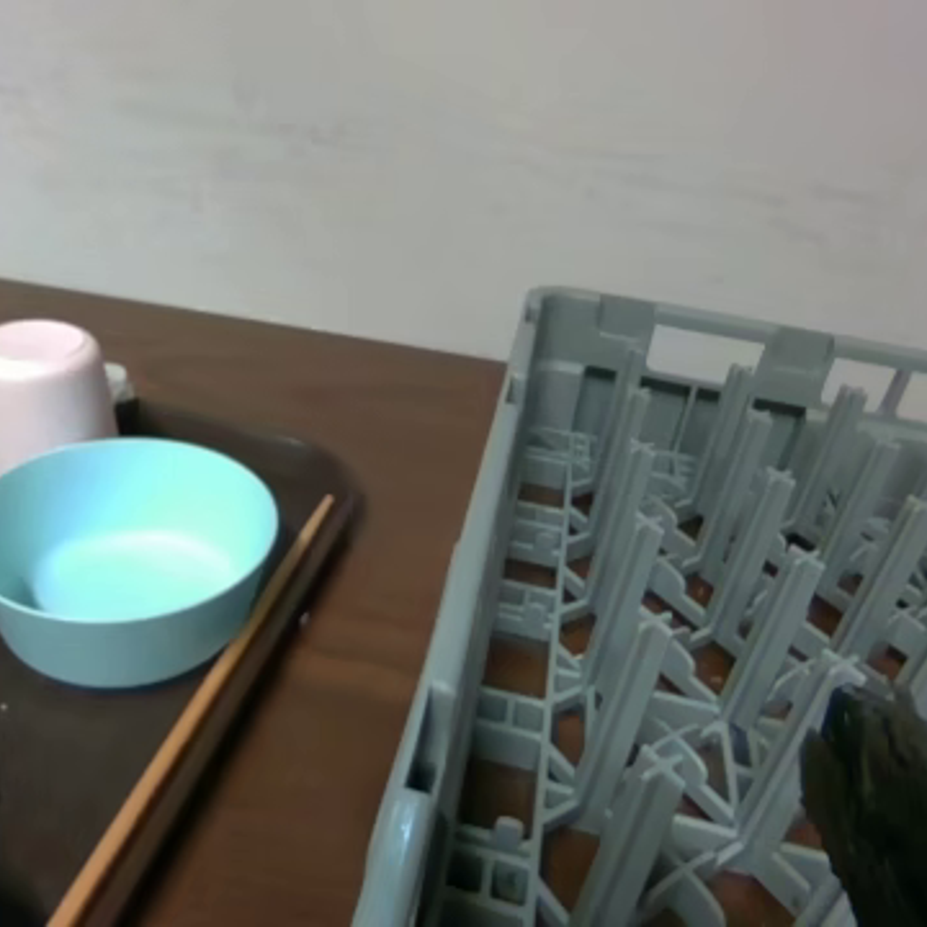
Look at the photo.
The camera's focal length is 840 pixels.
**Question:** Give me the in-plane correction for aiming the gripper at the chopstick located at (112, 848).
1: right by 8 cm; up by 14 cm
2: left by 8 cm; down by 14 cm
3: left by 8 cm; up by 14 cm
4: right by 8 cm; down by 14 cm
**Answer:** 2

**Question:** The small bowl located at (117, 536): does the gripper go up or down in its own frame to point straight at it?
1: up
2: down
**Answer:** 2

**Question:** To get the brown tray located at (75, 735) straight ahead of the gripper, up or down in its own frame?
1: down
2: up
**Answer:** 1

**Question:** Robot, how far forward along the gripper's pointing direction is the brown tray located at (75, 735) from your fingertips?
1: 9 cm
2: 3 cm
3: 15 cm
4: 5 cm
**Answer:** 3

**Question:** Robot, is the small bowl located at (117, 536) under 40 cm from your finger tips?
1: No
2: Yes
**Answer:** 2

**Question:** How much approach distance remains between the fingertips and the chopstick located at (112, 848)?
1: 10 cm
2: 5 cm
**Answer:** 1

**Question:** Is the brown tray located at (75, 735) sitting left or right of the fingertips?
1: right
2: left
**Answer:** 2

